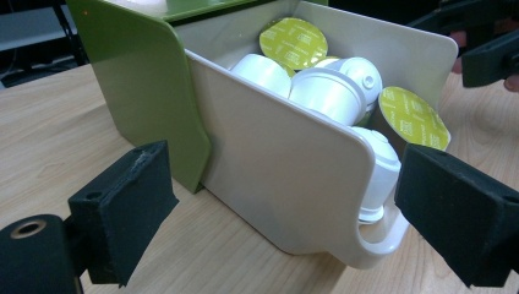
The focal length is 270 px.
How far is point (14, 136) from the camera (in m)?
0.256
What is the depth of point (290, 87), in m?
0.166
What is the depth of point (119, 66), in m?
0.181
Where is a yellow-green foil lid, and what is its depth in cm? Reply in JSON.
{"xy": [293, 41], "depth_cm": 20.3}
